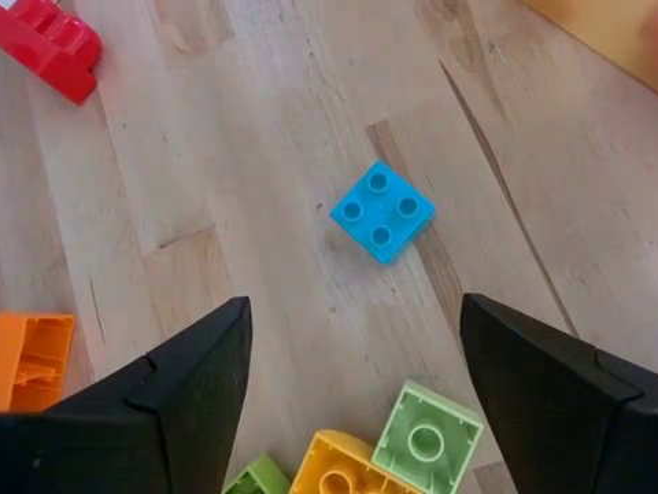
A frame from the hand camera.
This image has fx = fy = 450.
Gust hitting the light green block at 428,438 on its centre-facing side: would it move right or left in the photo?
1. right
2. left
1.

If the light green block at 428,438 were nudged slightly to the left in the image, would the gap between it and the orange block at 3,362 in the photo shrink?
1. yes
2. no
1.

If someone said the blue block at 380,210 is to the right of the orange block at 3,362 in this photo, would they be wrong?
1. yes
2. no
2.

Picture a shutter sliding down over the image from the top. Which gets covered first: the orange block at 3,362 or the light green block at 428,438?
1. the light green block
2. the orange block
2.

